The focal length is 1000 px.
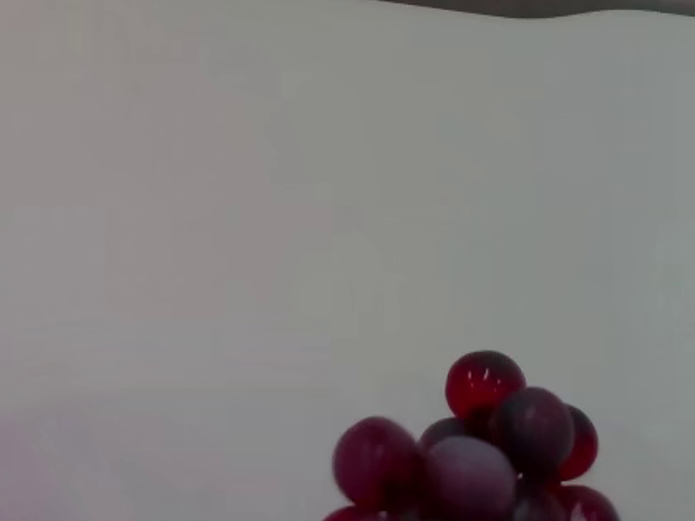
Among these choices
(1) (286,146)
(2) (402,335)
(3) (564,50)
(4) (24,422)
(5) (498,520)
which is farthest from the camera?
(3) (564,50)

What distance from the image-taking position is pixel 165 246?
0.353 meters

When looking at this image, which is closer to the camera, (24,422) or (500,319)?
(24,422)

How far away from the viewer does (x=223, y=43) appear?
460 mm

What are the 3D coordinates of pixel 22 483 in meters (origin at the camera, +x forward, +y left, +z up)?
(0.274, 0.089, -0.061)

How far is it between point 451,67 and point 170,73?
12.4 cm

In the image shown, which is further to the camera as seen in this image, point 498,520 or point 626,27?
point 626,27

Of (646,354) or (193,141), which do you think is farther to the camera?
(193,141)

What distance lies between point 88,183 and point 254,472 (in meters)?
0.154

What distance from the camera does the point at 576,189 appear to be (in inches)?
15.04

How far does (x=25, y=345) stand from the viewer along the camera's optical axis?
315 mm

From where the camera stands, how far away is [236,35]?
0.465m

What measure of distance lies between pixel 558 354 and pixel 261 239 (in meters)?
0.112

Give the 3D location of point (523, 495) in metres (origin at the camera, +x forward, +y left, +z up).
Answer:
(0.204, -0.036, -0.048)

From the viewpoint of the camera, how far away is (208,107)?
0.422 metres

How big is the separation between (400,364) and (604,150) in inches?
5.76

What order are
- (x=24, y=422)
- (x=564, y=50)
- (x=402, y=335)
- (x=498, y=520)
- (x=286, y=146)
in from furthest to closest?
(x=564, y=50) → (x=286, y=146) → (x=402, y=335) → (x=24, y=422) → (x=498, y=520)

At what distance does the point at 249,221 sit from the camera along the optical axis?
364mm

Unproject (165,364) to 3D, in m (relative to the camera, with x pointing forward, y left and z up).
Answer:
(0.309, 0.056, -0.032)

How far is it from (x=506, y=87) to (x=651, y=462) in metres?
0.203

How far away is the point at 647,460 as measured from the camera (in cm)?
28.3

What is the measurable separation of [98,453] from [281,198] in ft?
0.425

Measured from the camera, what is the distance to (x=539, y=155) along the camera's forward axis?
39.9 cm
